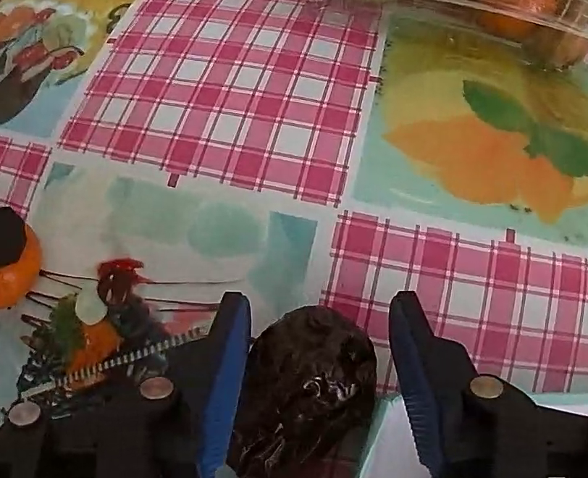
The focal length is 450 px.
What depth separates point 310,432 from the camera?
110 mm

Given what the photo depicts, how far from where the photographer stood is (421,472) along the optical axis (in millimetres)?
122

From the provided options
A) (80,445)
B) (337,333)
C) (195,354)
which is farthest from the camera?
(337,333)

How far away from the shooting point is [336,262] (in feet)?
0.48

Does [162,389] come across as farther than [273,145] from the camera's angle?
No

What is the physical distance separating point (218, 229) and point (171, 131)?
46mm

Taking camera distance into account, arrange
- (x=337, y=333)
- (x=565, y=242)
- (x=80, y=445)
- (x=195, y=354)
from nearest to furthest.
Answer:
(x=80, y=445), (x=195, y=354), (x=337, y=333), (x=565, y=242)

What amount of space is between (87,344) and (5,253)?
0.142ft

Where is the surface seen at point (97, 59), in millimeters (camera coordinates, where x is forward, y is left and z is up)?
(186, 96, 83)

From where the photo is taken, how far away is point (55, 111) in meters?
0.18

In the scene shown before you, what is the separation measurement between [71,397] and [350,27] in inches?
7.64

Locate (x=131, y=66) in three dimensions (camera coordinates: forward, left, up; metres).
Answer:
(0.182, 0.075, 0.077)

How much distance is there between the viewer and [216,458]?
0.243 ft

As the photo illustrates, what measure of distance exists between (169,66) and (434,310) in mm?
147

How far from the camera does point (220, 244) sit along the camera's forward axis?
0.499 feet

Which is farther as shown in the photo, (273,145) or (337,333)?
(273,145)

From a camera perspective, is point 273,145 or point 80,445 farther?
point 273,145

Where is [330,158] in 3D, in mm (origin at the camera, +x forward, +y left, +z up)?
(158, -13, 29)

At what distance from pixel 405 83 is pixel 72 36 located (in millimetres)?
170

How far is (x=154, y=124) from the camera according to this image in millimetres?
168

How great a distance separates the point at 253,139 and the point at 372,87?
5.3 cm

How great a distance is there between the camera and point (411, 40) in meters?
0.18

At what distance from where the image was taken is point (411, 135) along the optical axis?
161 mm
